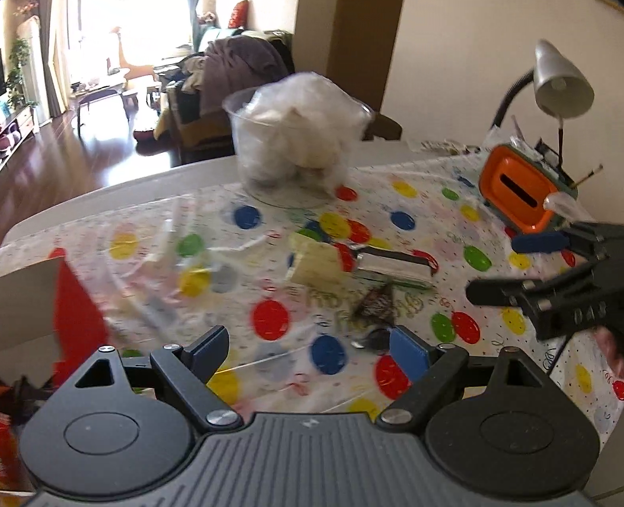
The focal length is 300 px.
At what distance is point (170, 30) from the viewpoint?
2.915 meters

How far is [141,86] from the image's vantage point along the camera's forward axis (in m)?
2.921

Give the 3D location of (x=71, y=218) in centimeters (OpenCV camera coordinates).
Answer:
(-42.1, -6.4, 39.4)

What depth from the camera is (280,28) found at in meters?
1.724

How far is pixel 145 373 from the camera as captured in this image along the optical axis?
0.079 m

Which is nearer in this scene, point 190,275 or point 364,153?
point 190,275

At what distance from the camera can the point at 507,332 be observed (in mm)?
332

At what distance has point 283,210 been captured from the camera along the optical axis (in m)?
0.451

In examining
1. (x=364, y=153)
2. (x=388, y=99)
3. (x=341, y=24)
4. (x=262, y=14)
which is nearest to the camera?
(x=364, y=153)

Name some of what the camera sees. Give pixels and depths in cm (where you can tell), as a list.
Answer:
- worktop [121,200]: 43.6 cm
- clear tub [297,149]

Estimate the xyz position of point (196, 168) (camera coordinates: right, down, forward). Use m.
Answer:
(-0.218, -0.161, 0.519)

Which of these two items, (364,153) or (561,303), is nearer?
(561,303)

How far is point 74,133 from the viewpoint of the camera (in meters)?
2.390

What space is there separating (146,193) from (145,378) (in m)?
0.464

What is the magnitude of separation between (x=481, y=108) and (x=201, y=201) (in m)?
0.873

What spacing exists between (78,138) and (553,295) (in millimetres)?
3636

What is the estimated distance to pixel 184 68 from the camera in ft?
4.978

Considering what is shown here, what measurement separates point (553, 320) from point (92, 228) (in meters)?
0.549
